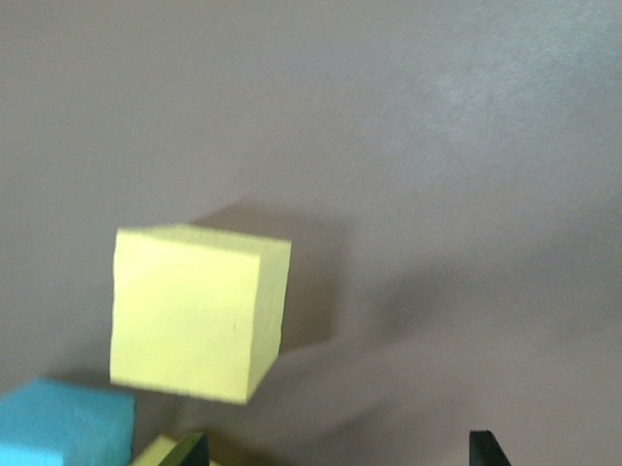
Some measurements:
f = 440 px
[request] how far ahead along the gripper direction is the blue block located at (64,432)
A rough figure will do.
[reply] 0.05m
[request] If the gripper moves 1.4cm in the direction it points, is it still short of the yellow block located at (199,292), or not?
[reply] Yes
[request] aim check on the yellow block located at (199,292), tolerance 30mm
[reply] No
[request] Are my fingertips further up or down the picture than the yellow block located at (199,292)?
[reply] Down
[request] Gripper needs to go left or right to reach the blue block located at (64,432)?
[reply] Left
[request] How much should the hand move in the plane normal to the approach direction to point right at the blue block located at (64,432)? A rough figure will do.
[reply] Left: 0.14m, down: 0.02m
